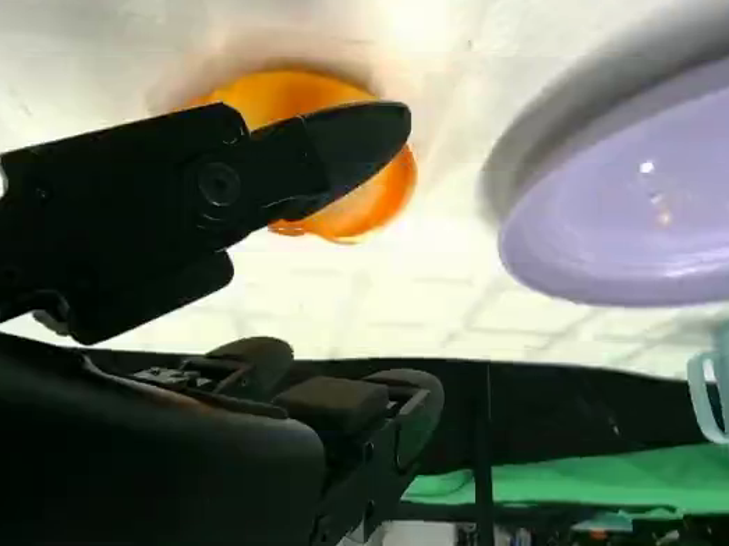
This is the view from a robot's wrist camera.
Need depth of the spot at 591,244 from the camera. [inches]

11.1

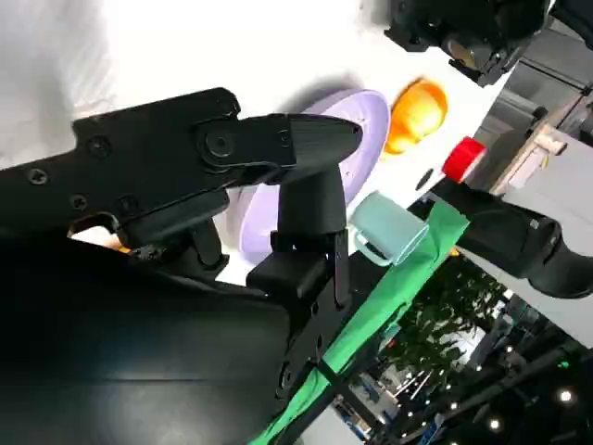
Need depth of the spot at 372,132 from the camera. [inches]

14.8

